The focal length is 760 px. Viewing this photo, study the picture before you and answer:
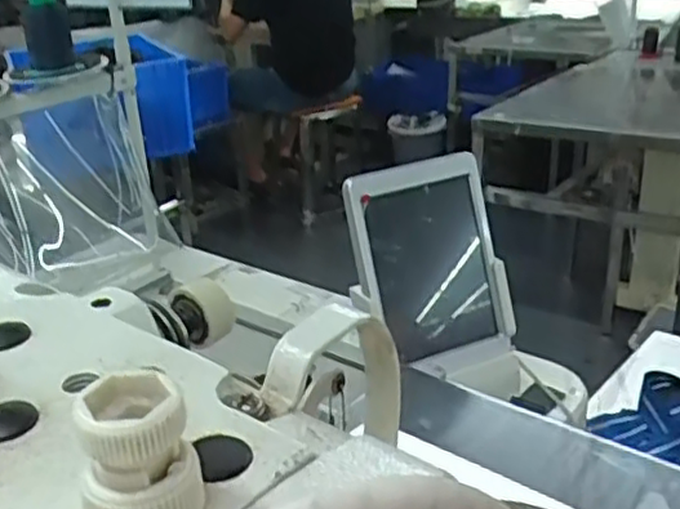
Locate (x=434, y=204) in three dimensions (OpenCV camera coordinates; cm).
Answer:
(9.3, -5.1, 77.6)

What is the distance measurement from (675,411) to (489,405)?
52.0cm

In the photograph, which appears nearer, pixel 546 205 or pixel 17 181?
pixel 17 181

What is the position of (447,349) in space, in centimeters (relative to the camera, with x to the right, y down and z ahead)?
(10.7, 9.6, 79.0)

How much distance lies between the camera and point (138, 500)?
11.4cm

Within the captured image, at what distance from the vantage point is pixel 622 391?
3.700 ft

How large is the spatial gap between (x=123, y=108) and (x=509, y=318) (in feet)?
1.83

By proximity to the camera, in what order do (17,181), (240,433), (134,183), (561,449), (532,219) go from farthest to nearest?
(532,219)
(134,183)
(17,181)
(561,449)
(240,433)

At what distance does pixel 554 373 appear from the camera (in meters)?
0.83

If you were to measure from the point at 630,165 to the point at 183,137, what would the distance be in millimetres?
1289

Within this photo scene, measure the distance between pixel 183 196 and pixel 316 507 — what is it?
192.2cm

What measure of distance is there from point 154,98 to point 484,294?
1.10 meters

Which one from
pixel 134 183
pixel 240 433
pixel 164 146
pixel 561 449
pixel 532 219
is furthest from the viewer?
pixel 532 219

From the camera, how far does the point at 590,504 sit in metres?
0.49

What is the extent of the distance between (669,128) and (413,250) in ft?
6.03

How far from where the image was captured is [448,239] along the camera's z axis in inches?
31.35

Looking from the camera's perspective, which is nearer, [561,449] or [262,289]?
[561,449]

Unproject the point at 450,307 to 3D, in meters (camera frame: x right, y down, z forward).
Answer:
(0.110, 0.053, 0.783)

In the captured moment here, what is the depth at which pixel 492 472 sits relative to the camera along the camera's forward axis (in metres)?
0.52

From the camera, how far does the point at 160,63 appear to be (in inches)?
62.53

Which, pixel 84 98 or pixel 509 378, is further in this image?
pixel 84 98

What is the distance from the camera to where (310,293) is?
102.4 cm

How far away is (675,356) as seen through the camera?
1136 millimetres
